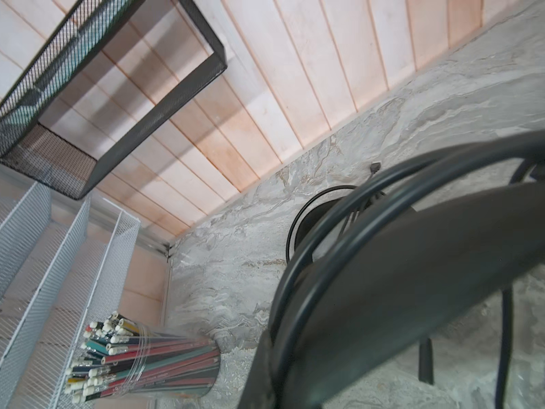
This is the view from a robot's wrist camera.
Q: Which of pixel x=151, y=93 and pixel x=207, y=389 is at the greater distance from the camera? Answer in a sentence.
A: That would be pixel x=151, y=93.
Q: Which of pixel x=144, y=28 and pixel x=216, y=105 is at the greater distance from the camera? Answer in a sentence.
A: That would be pixel x=216, y=105.
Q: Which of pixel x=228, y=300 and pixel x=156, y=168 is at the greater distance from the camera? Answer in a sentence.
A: That would be pixel x=156, y=168.
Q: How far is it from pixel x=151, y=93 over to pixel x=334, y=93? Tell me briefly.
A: roughly 0.377 metres
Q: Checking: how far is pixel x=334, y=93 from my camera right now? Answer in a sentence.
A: Pixel x=334, y=93 sits about 0.513 metres away.
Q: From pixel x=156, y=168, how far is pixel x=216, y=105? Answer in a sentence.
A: It's about 0.203 metres.
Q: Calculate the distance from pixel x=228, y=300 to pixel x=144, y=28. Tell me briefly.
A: Approximately 0.465 metres.
